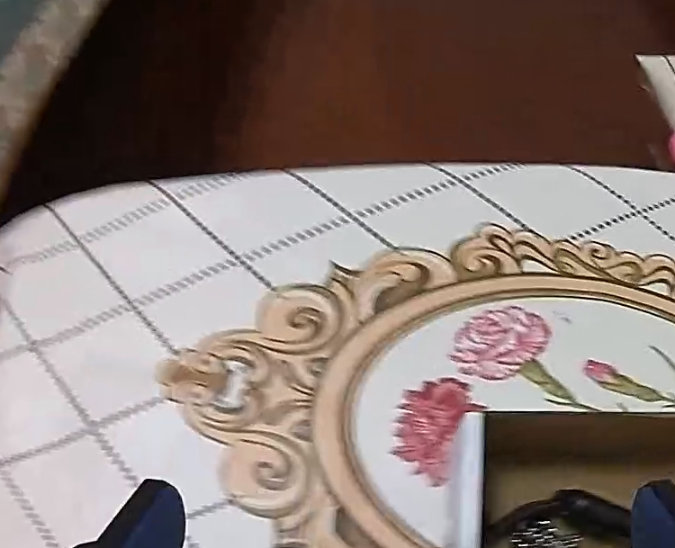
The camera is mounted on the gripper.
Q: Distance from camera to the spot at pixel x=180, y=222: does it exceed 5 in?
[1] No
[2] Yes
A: [2] Yes
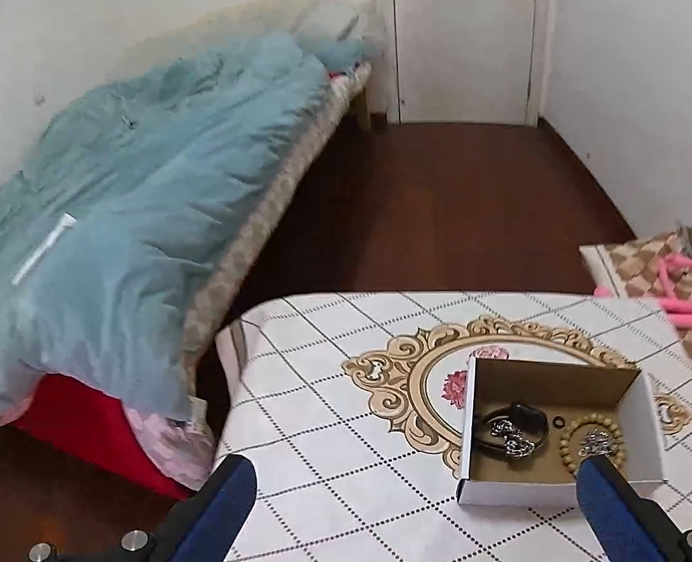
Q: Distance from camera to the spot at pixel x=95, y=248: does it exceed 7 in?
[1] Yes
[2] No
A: [1] Yes
